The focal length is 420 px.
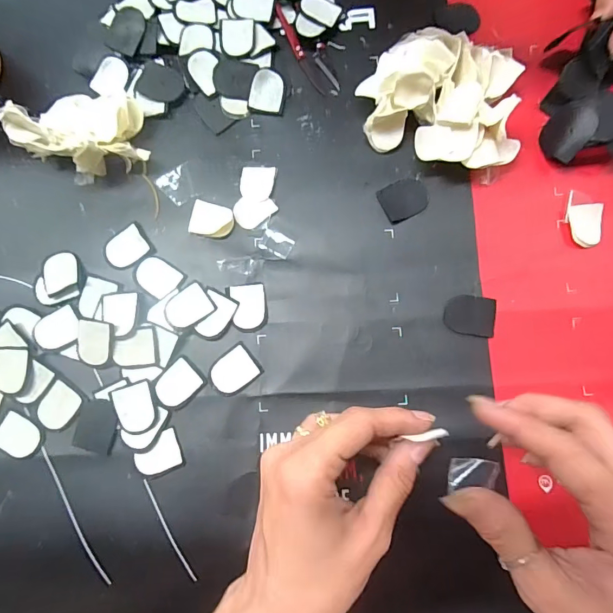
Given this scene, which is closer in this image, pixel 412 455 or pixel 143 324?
pixel 412 455

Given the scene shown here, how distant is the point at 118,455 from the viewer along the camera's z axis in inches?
11.21

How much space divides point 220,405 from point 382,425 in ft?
0.420

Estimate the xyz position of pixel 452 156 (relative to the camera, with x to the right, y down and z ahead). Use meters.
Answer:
(0.099, -0.102, 0.284)

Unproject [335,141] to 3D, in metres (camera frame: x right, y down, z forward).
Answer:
(0.022, -0.124, 0.315)

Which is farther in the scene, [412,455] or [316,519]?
[412,455]

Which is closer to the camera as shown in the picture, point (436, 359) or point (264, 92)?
point (436, 359)

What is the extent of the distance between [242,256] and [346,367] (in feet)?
0.356

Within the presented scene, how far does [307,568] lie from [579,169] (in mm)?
312

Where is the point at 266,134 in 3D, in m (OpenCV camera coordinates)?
(-0.030, -0.132, 0.321)

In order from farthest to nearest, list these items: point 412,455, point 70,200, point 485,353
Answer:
1. point 70,200
2. point 485,353
3. point 412,455

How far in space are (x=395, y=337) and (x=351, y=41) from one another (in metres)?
0.235

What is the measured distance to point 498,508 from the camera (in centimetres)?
18.6

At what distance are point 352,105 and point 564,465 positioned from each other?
27.5 centimetres

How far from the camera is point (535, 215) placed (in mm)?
301

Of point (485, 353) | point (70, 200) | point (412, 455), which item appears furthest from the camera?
point (70, 200)

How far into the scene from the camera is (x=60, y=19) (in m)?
0.333

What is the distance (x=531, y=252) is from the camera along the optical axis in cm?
29.8

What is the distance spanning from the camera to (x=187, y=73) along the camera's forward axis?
1.041 feet

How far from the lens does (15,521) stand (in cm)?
28.4

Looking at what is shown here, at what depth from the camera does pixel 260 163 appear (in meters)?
0.316

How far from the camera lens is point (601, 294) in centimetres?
29.0

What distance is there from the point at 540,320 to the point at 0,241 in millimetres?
398
